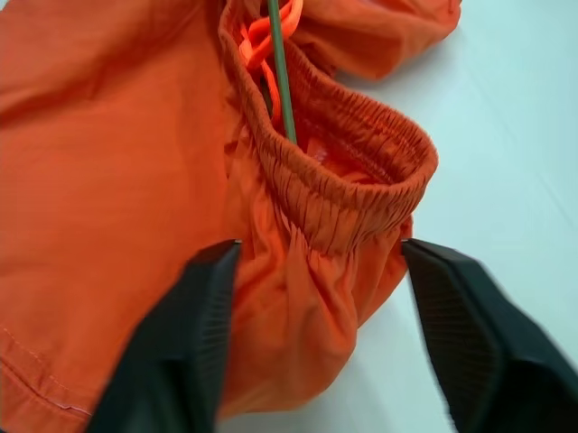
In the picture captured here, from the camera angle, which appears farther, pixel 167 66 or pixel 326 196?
pixel 167 66

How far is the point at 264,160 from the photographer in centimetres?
12.0

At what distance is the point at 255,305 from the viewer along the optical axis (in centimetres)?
10.1

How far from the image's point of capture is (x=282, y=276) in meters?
0.105

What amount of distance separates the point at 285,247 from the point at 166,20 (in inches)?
6.04

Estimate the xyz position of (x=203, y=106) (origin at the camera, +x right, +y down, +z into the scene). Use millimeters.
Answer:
(-41, -56, 180)

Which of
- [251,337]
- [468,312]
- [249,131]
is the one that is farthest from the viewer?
[249,131]

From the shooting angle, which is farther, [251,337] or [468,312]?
[251,337]

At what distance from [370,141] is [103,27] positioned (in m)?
0.147

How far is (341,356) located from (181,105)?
0.142 metres

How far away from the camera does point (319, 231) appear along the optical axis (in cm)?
10.5

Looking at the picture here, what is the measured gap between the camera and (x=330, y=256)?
10.6cm

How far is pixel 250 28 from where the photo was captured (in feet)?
0.518

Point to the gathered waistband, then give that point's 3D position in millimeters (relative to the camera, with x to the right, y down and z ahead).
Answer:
[335,194], at (14, -6, 99)

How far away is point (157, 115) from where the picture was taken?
0.575 feet

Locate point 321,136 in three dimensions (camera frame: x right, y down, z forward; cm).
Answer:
(1.5, -3.3, 14.5)

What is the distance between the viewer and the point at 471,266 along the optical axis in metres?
0.078

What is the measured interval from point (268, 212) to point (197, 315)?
0.057 m
